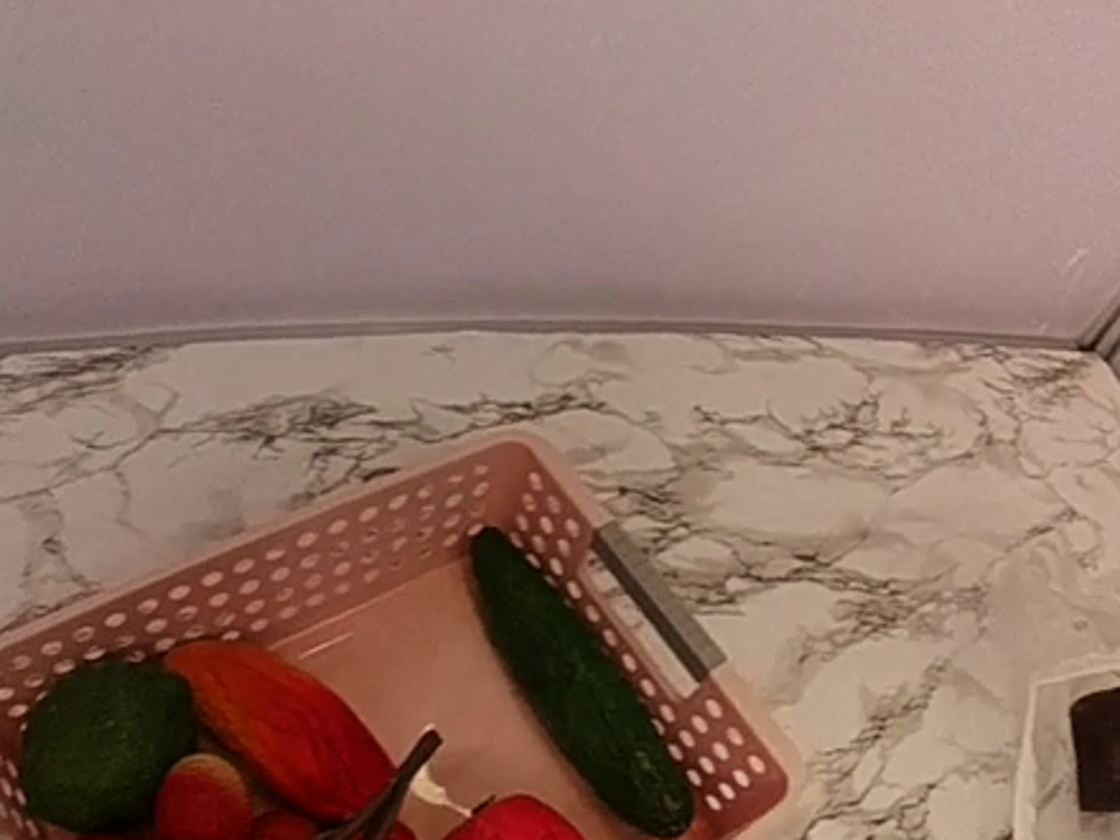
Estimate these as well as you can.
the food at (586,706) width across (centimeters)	4.3
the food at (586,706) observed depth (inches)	14.5
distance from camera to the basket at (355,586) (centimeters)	40.7
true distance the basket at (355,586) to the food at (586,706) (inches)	5.1
